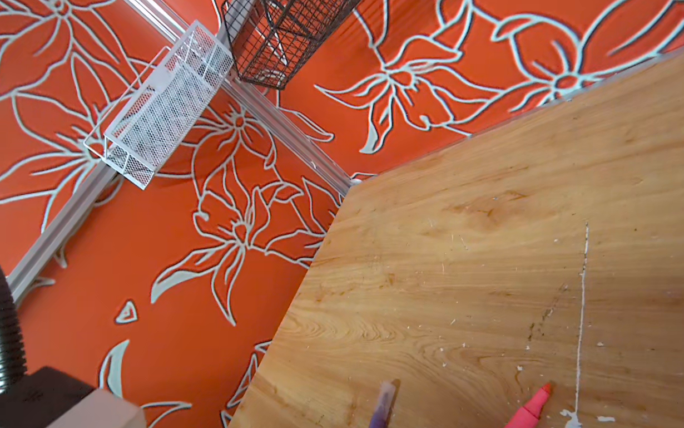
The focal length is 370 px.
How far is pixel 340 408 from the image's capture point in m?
0.46

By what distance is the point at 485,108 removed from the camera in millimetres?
607

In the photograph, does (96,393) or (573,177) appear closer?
(96,393)

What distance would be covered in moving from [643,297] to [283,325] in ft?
1.88

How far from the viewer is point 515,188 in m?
0.47

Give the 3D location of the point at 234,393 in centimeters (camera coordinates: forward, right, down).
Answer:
(72.2, -21.9, 34.3)

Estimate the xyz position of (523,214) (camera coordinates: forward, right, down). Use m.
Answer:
(0.438, 0.201, 0.002)

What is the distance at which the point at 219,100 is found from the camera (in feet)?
2.65

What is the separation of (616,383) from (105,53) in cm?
86.5

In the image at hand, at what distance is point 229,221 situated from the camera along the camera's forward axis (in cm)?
77.6

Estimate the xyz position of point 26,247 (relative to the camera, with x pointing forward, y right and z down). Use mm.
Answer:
(578, -523, 52)

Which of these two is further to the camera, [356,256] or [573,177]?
[356,256]

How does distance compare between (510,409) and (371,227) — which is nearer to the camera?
(510,409)

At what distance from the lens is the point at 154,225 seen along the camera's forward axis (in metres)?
0.69

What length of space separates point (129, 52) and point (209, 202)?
0.31 metres

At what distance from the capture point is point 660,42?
446 millimetres

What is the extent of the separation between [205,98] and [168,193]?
185mm

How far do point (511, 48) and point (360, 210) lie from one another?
37.1 cm

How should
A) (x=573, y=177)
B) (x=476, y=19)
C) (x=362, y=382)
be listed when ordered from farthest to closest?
(x=476, y=19)
(x=362, y=382)
(x=573, y=177)

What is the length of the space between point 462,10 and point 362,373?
1.498 ft

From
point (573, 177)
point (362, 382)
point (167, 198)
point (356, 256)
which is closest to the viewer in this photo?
point (573, 177)

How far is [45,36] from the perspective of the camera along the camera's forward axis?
2.125 feet

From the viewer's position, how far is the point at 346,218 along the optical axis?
0.81 meters
